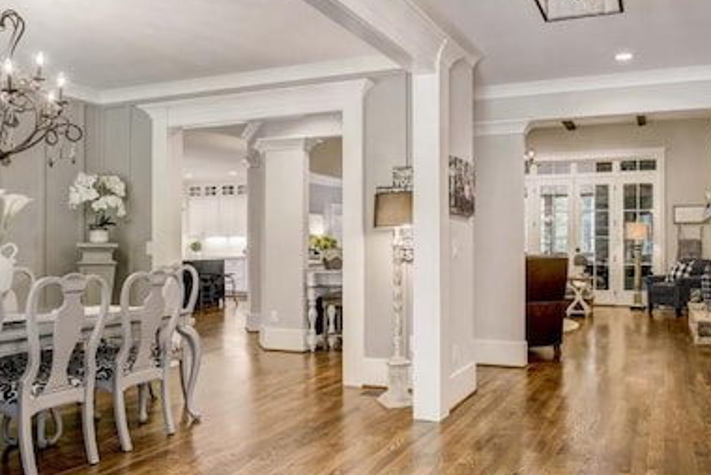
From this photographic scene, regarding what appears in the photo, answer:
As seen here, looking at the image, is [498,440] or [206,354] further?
[206,354]

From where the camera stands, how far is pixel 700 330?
6473 mm

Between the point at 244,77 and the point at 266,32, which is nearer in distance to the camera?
the point at 266,32

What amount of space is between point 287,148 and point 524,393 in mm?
3975

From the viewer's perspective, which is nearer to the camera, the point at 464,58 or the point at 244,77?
the point at 464,58

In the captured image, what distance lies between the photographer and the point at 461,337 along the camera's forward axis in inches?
181

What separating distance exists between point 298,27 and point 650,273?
7858 mm

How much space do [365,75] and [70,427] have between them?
324 centimetres

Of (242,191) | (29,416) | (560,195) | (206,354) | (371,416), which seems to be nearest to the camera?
(29,416)

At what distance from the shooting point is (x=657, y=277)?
30.3ft

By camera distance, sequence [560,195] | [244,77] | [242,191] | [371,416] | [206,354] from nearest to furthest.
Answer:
1. [371,416]
2. [244,77]
3. [206,354]
4. [560,195]
5. [242,191]

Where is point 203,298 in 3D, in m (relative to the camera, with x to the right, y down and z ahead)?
(-2.51, 1.03, 11.23)

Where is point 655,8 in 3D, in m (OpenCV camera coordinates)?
(1.86, -1.42, 3.70)

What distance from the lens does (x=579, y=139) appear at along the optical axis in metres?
10.2

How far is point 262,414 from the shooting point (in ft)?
14.4

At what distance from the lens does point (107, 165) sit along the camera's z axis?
21.6 feet

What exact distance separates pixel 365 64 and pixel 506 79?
4.28ft

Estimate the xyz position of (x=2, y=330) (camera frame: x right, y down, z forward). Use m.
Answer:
(-1.74, 0.46, 3.48)

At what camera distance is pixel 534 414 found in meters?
4.10

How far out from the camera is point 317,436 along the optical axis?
3.84m

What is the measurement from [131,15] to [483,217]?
332 cm

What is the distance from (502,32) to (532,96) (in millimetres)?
1483

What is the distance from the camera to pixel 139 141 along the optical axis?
6.48 meters
